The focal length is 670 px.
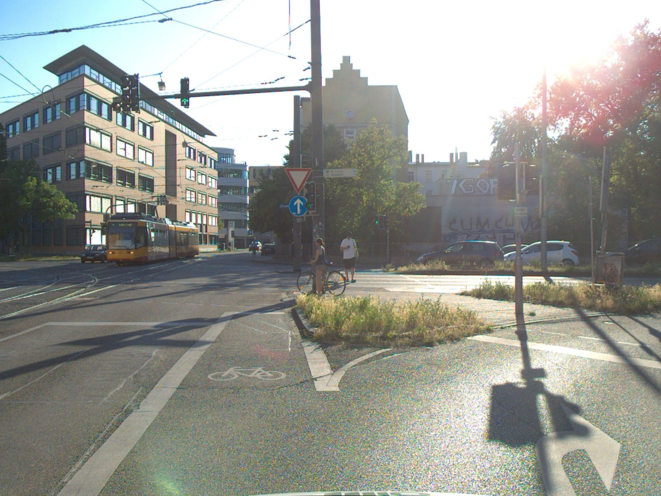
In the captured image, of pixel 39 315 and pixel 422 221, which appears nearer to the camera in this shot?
pixel 39 315

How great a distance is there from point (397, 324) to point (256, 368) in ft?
12.1

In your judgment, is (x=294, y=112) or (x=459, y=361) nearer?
(x=459, y=361)

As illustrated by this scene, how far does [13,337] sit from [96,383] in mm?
3787

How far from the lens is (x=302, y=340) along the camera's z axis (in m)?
9.93

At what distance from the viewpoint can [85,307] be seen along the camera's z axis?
14870mm

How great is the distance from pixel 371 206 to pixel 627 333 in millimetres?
35065

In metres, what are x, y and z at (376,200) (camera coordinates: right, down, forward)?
(3.26, -3.24, 47.50)

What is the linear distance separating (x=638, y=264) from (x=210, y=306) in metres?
19.2

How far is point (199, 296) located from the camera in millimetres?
18372

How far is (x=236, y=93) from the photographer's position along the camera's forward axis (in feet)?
68.4

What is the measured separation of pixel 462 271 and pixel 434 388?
2173 centimetres

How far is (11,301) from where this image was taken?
16550 mm

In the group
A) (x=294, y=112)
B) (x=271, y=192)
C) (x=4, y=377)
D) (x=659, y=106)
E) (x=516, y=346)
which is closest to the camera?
(x=4, y=377)

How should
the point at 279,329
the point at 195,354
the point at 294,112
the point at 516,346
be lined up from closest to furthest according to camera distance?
the point at 195,354, the point at 516,346, the point at 279,329, the point at 294,112

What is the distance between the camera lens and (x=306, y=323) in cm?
1152

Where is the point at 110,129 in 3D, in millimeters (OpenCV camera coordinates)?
(-26072, -13382, 79688)

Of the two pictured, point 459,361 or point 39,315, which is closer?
point 459,361

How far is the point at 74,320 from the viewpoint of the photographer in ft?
41.0

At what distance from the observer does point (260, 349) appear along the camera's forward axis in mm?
9098

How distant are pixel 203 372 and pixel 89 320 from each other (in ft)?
19.3

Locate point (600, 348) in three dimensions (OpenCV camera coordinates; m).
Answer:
(3.88, 1.38, 9.52)

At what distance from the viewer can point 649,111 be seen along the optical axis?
59457 mm
